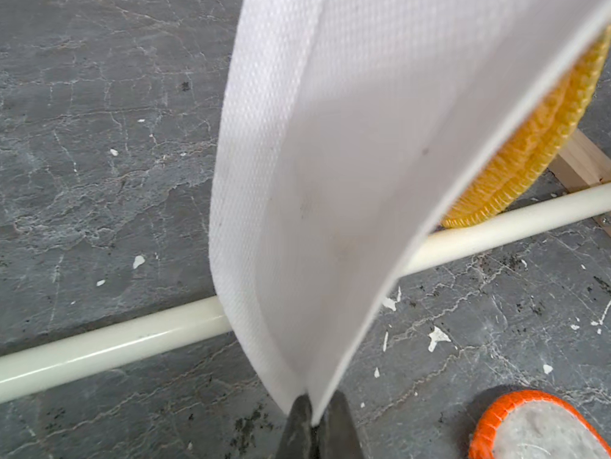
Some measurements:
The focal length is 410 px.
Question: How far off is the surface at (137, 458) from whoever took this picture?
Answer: approx. 5.7 inches

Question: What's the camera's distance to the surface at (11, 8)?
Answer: approx. 11.6 inches

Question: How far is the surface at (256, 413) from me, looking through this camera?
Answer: approx. 6.1 inches

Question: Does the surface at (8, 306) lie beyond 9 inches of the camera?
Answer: no

